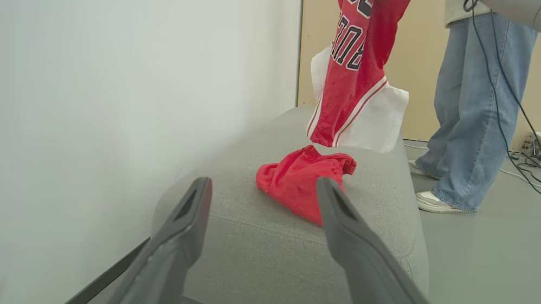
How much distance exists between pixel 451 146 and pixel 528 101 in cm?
104.2

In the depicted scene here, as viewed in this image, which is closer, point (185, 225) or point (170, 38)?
point (185, 225)

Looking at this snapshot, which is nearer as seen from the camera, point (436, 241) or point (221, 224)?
point (221, 224)

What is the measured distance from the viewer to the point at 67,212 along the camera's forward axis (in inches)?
25.49

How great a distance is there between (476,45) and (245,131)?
3.525 ft

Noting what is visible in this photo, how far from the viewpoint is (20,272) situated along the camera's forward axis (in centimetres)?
55.9

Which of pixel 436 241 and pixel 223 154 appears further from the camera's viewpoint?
pixel 436 241

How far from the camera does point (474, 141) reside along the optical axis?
3.363 feet

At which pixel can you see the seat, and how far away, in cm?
(247, 252), 49.7 cm

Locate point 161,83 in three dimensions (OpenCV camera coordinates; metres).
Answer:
(-0.359, -0.226, 0.875)

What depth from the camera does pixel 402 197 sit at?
56.5cm

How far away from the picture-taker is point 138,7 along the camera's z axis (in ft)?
2.47

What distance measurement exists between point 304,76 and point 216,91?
1065mm

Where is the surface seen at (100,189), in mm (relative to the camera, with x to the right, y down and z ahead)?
(-482, 107, 726)

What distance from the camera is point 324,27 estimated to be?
188.6 centimetres

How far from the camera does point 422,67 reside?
5.792 feet

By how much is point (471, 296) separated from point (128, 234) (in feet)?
3.52

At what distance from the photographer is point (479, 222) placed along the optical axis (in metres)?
1.06
